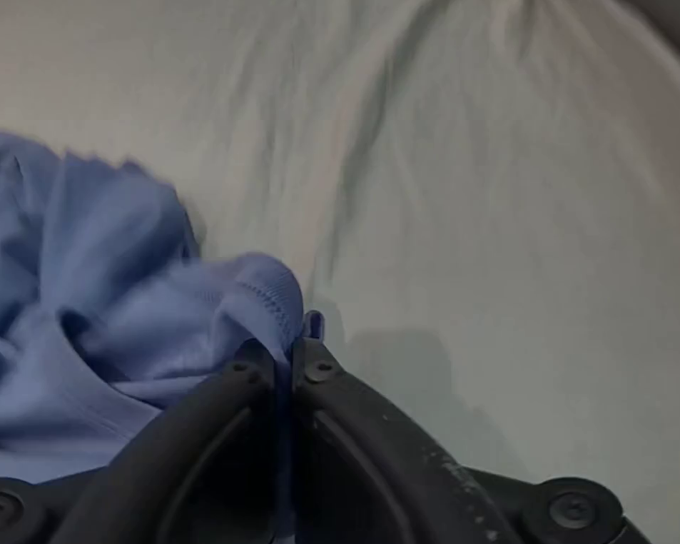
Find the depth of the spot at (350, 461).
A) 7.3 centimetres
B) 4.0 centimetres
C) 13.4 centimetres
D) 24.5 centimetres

A) 7.3 centimetres

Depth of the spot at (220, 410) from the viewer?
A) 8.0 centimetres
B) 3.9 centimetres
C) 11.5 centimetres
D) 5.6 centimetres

A) 8.0 centimetres

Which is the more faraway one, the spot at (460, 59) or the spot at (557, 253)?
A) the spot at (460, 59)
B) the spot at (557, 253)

A) the spot at (460, 59)

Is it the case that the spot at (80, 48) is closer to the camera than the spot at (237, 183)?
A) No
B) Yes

A) No

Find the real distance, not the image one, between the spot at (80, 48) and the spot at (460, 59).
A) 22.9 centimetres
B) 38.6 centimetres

B) 38.6 centimetres

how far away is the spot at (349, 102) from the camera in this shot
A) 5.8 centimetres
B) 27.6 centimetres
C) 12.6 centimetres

B) 27.6 centimetres

